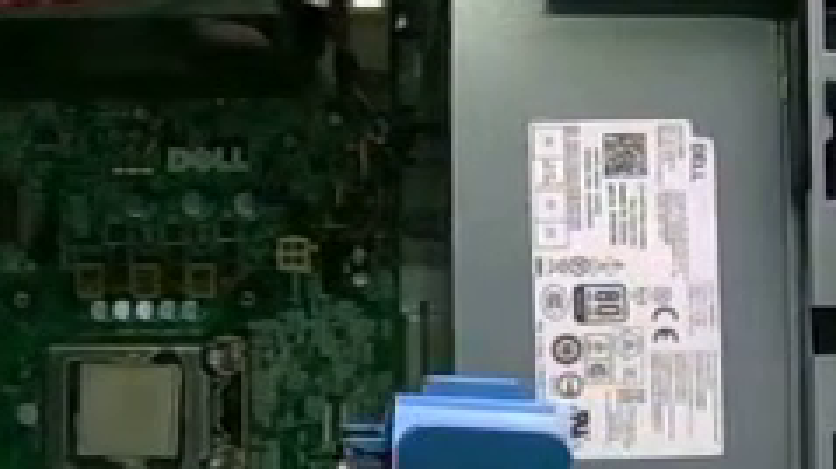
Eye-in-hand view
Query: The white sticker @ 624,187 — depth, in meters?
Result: 0.317 m
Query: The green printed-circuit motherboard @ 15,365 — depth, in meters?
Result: 0.455 m
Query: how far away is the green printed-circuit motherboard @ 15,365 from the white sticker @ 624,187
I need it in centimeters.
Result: 22.7 cm
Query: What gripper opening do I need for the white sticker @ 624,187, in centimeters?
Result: 4.2 cm
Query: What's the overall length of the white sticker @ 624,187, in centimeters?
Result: 7.7 cm
